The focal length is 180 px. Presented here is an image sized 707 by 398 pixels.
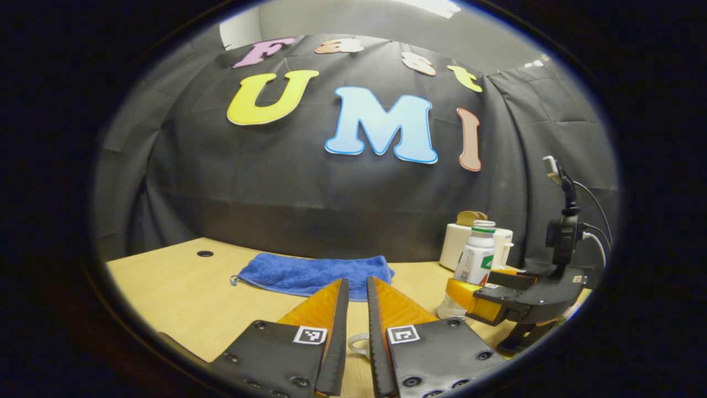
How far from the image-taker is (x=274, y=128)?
599 mm

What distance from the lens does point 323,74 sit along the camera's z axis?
0.630m

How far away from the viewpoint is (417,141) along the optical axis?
2.074 ft

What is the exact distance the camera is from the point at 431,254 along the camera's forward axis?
0.649 metres

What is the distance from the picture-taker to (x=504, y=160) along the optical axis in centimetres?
65.6

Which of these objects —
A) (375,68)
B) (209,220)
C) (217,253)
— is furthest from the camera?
(375,68)

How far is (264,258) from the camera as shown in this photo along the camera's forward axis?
465mm

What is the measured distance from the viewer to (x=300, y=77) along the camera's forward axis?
0.577m

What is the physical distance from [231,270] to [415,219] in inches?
25.35

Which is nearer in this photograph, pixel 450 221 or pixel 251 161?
pixel 251 161

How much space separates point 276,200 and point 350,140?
14.41 inches

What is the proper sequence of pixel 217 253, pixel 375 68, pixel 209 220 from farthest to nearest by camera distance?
pixel 375 68, pixel 209 220, pixel 217 253

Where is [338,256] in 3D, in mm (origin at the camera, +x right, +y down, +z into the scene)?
(-72, 219, 624)

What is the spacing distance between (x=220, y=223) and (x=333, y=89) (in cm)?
80.8

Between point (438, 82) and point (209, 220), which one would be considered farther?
point (438, 82)

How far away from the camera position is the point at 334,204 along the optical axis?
613 mm

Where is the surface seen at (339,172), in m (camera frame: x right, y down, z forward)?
(-0.063, -0.121, 0.617)

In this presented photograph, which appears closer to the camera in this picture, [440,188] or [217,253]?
[217,253]

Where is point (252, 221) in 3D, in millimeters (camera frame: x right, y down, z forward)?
(-397, 80, 588)

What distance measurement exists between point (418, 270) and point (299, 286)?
414 millimetres

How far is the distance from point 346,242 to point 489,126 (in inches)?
37.85

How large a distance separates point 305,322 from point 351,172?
581 mm

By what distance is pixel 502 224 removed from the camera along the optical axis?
635 millimetres
